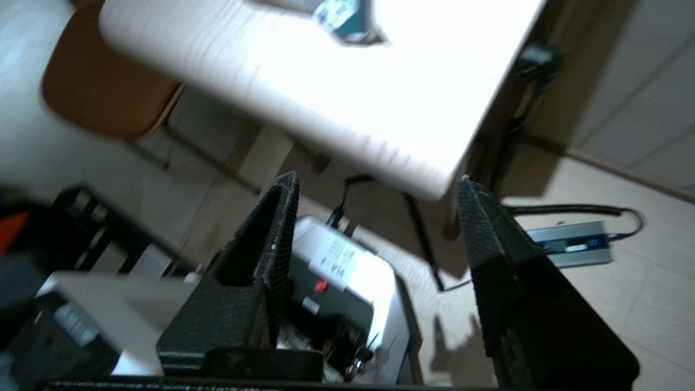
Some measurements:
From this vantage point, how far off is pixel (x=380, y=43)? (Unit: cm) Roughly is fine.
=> Pixel (x=380, y=43) sits 31 centimetres from the camera.
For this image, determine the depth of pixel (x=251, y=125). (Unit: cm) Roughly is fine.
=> The distance between the lens and pixel (x=251, y=125) is 121 centimetres.
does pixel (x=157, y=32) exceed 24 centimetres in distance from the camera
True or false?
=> True
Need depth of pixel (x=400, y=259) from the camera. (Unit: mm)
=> Pixel (x=400, y=259) has a depth from the camera of 984 millimetres.
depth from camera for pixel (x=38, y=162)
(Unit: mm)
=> From the viewpoint of this photo, pixel (x=38, y=162) is 1393 millimetres away.
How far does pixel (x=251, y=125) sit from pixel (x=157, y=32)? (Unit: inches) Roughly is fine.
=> The estimated distance from pixel (x=251, y=125) to pixel (x=157, y=32) is 33 inches.
